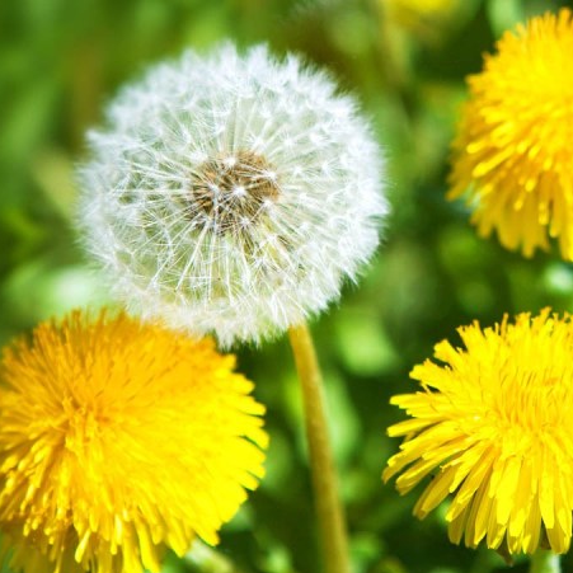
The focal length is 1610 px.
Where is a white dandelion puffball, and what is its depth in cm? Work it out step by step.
Location: (231, 195)
Endpoints: (79, 220), (381, 167)
Size in pixels = √((381 − 79)² + (220 − 167)²) = 307 px
Real size ≈ 4.4 cm
Distance from the camera = focal length × real size ÷ size in pixels = 1610 × 4.4 ÷ 307 = 23.1 cm
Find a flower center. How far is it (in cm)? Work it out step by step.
Location: (233, 189)
Endpoints: (193, 212), (272, 168)
Size in pixels = √((272 − 193)² + (212 − 168)²) = 90 px
Real size ≈ 1.3 cm
Distance from the camera = focal length × real size ÷ size in pixels = 1610 × 1.3 ÷ 90 = 23.3 cm
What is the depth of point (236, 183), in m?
0.23
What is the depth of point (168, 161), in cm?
23.0
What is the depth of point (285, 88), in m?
0.24
